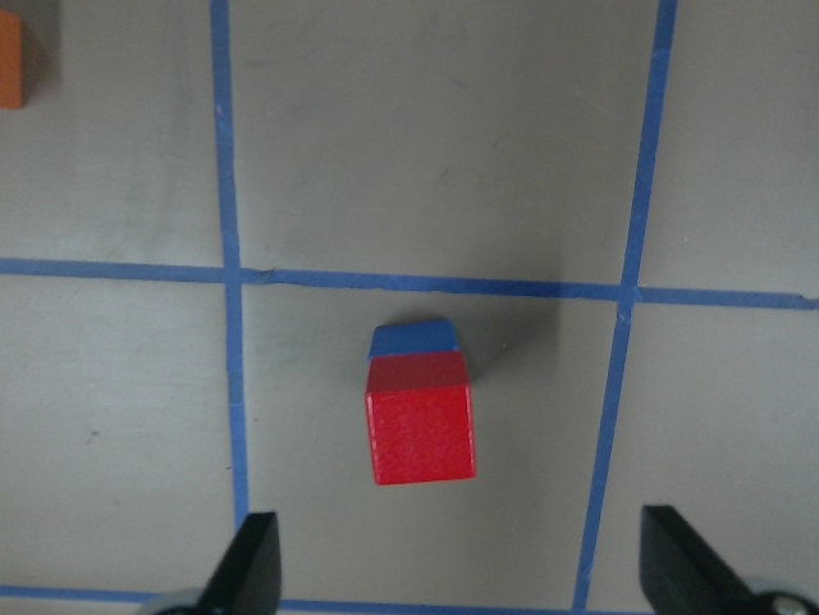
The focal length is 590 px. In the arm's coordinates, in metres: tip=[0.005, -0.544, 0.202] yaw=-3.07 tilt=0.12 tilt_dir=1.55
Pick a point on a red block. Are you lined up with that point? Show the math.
Red block: pixel (422, 433)
Where the gripper would land: (441, 378)
Offset right in the image ≈ -0.009 m
Offset up in the image ≈ -0.024 m
Image right, in the arm's axes = (cos(yaw), sin(yaw)) = (cos(-3.07), sin(-3.07)) = (-0.997, -0.072)
Image up, in the arm's axes = (-sin(yaw), cos(yaw)) = (0.072, -0.997)
Move = offset right × image right + offset up × image up = -0.009 × (-0.997, -0.072) + (-0.024) × (0.072, -0.997) = (0.007, 0.025) m
New position = tip + move = (0.005, -0.544) + (0.007, 0.025) = (0.012, -0.519) m
Distance to move = √(0.007² + 0.025²) = 0.026 m
Lined up (within 0.02 m)? 0.026 ≥ 0.02, so no
